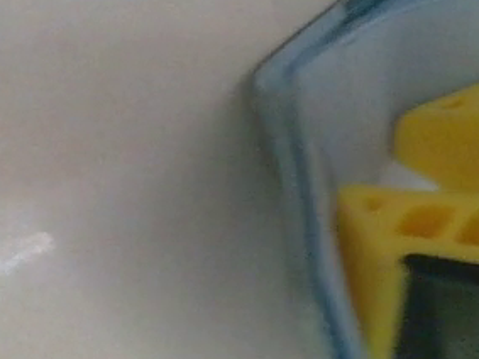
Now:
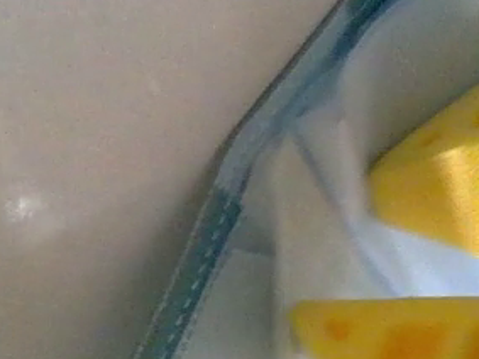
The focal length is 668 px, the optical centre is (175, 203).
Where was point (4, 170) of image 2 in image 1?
[165, 54]
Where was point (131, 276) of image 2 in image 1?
[229, 162]
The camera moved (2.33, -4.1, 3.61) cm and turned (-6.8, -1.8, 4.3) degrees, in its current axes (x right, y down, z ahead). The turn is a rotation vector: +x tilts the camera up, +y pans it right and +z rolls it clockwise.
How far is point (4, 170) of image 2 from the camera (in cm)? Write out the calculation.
In image 1: (165, 54)
Lens distortion: small
Corrected for the turn = (165, 54) rotated by (6.8, 1.8, -4.3) degrees = (171, -31)
Parallax in y = -31 - 170 = -201 px
Pixels from centre = -31 - 203 = -234 px
Depth = (focal length * move down - pixels from centre * move ahead) / parallax = (668 * (-4.1) - (-234) * 3.61) / (-201) = (-2738.8 - (-844.74)) / (-201) = -1894.06 / (-201) = 9.4 cm
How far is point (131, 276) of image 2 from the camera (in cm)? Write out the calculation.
In image 1: (229, 162)
Lens distortion: small
Corrected for the turn = (229, 162) rotated by (6.8, 1.8, -4.3) degrees = (245, 76)
Parallax in y = 76 - 276 = -200 px
Pixels from centre = 76 - 203 = -127 px
Depth = (focal length * move down - pixels from centre * move ahead) / parallax = (668 * (-4.1) - (-127) * 3.61) / (-200) = (-2738.8 - (-458.47)) / (-200) = -2280.33 / (-200) = 11.4 cm
